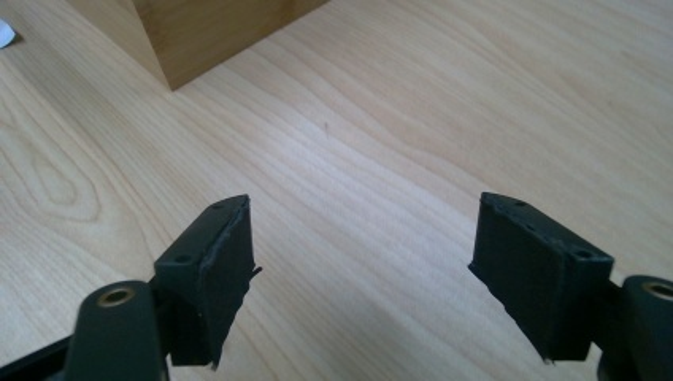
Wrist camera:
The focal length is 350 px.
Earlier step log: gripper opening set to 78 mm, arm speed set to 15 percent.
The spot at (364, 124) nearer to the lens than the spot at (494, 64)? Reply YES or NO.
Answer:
YES
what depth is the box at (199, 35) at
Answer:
16.8 centimetres
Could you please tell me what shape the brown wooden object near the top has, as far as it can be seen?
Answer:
It looks boxy, with flat sides meeting at a sharp corner.
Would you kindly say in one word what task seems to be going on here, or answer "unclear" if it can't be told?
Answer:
Unclear
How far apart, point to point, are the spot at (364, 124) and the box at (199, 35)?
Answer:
9.2 centimetres
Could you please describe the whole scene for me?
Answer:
Two black gripper fingers reach in from the lower left and lower right over a light wood-grain surface. The corner of a brown wooden object is visible at the top left, and a small part of something pale sits at the left edge.
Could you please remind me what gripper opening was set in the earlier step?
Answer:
It was 78 mm.
